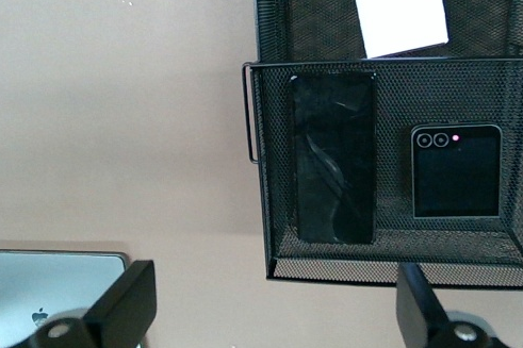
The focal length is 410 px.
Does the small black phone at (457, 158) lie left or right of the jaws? Right
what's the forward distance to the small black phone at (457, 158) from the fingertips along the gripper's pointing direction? 17.5 cm
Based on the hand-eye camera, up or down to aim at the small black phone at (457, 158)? Up
